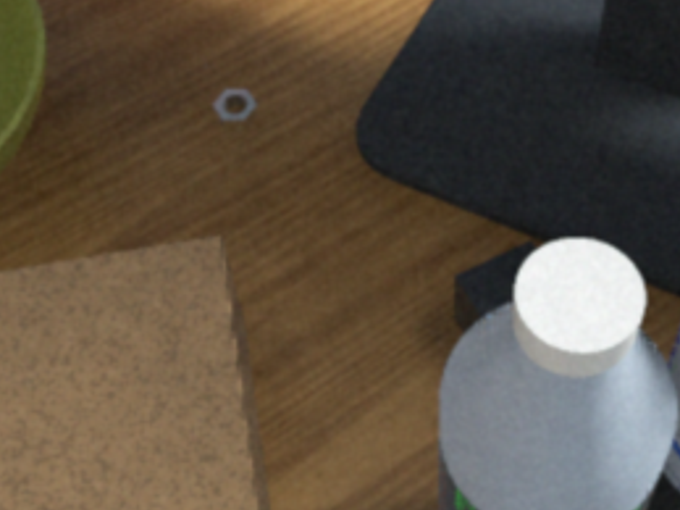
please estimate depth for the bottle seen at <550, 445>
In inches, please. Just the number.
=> 12.1
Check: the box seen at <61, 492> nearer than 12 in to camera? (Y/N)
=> N
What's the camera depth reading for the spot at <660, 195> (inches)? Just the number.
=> 20.2
